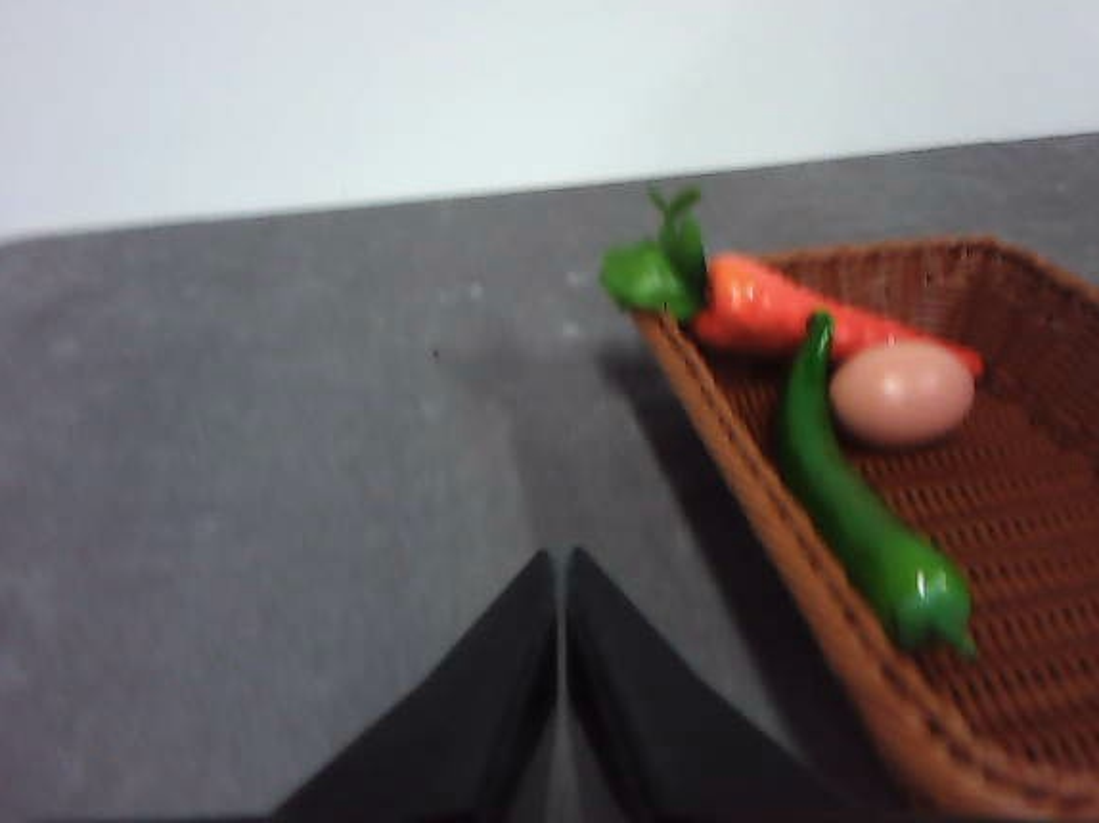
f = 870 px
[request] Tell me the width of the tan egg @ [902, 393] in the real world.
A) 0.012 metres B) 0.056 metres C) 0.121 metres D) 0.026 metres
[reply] B)
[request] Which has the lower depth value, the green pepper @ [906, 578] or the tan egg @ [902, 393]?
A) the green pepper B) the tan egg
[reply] A)
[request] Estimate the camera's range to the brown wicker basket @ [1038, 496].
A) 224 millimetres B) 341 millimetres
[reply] B)
